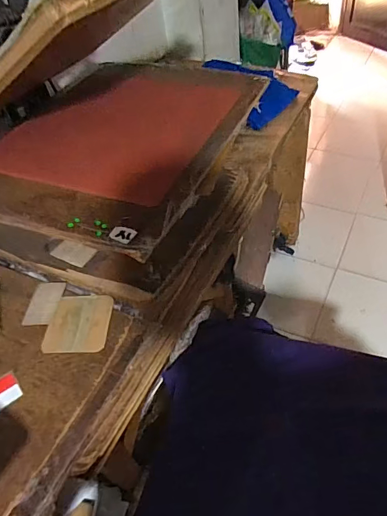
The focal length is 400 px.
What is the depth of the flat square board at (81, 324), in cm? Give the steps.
Endpoints: (47, 325), (109, 325)
True span ~ 11.0 cm
Span in the image = 109 - 47 = 62 px
Depth = focal length * true span / span in the image = 400 * 11.0 / 62 = 71.0 cm
